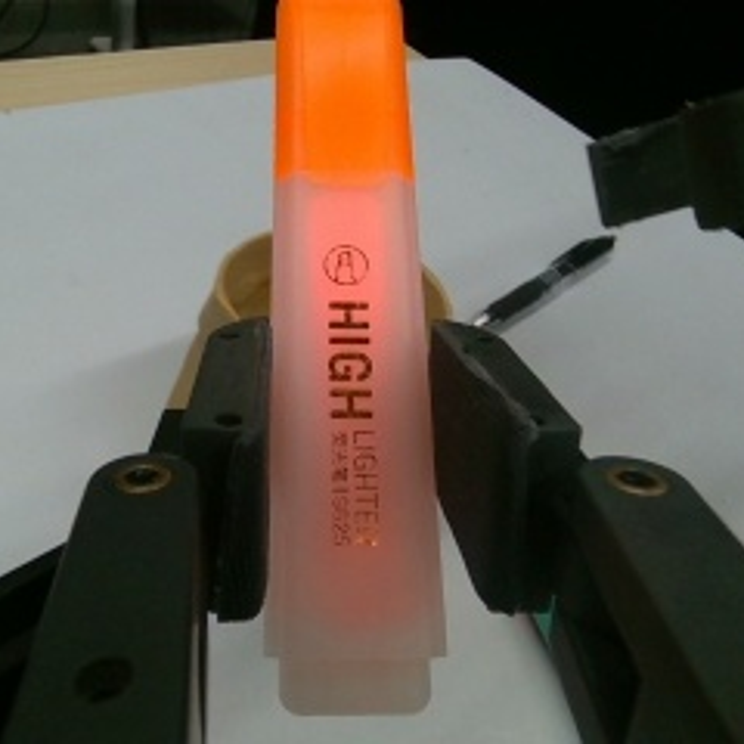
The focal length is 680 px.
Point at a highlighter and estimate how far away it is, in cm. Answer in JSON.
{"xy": [354, 606], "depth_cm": 8.8}
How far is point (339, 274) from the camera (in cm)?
9.7
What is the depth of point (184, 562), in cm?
6.2
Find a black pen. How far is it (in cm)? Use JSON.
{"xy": [584, 255], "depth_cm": 38.2}
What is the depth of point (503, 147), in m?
0.476
